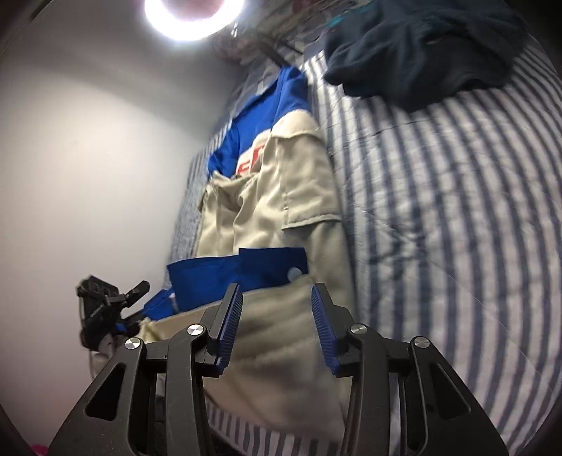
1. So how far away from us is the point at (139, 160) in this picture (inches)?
It's roughly 23.4 in from the lens.
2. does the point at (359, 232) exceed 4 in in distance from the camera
Yes.
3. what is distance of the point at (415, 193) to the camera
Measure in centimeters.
17.2 cm or so.
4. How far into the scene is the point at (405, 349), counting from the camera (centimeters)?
I'd estimate 6.6 cm.
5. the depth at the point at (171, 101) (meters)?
0.686 m, roughly.
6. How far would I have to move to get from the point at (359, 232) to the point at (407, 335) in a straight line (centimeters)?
Roughly 11.2 cm in a straight line.
